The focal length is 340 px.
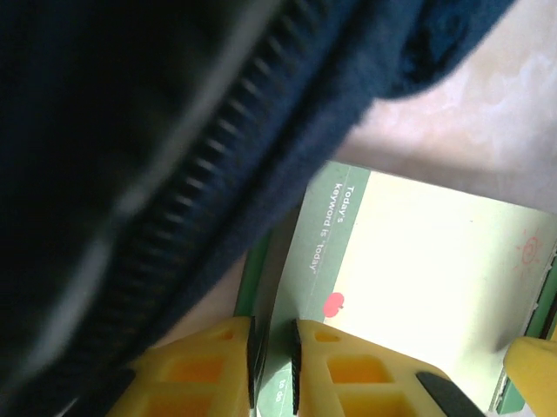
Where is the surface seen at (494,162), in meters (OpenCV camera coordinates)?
(0.086, -0.019, 0.131)

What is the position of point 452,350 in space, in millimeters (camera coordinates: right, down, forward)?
(66, 51, 125)

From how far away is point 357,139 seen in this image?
3.93 inches

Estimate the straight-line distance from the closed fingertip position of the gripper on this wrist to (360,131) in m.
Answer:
0.06

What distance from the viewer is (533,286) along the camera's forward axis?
137mm

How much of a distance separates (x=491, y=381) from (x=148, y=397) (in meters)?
0.15

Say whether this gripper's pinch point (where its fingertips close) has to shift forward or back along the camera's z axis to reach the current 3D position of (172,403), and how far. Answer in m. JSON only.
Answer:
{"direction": "back", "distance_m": 0.035}

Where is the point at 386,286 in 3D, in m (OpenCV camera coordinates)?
(0.034, 0.022, 0.101)

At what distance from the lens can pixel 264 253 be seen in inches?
3.50

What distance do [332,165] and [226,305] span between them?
0.05 meters

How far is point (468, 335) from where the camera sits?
0.13m

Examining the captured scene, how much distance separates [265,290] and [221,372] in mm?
27

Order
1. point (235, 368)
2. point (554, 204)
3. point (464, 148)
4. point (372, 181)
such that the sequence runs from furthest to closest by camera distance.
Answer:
1. point (554, 204)
2. point (464, 148)
3. point (372, 181)
4. point (235, 368)

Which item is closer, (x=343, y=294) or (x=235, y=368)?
(x=235, y=368)

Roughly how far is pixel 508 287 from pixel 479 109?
68 millimetres

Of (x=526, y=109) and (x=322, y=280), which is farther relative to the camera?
(x=526, y=109)

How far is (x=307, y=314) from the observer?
9.0 cm

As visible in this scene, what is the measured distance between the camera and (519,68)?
124mm

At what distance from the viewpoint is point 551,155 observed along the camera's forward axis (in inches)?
5.81

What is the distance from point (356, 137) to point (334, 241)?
33mm

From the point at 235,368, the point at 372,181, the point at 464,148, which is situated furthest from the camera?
the point at 464,148

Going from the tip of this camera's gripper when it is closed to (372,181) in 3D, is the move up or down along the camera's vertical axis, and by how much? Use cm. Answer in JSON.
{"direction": "up", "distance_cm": 4.2}

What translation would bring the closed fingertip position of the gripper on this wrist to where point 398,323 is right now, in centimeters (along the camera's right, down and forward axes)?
(3.9, 0.1, 1.4)

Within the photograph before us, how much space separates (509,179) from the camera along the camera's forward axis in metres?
0.14

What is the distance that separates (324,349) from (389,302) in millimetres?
40

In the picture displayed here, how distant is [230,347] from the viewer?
0.07 metres
